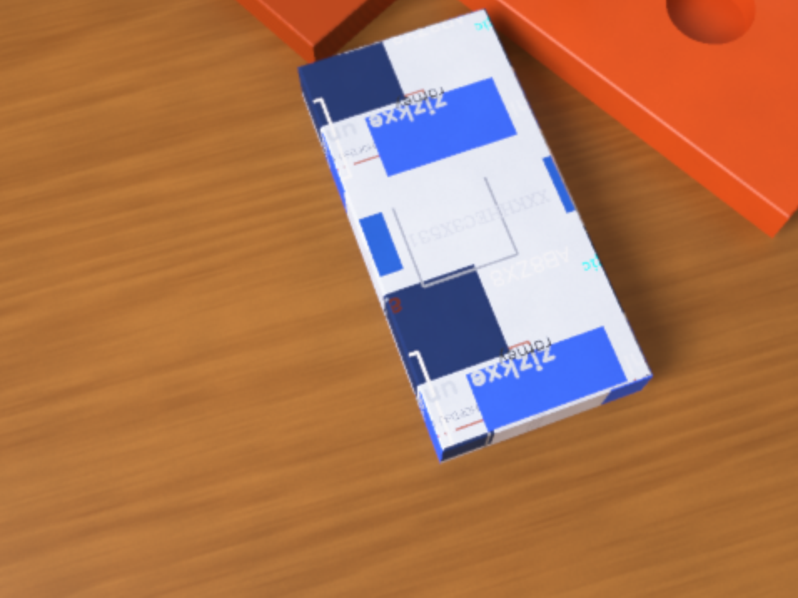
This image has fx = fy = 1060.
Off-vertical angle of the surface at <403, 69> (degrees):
90°
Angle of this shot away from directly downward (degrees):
19°
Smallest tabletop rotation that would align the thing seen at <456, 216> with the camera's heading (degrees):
18°
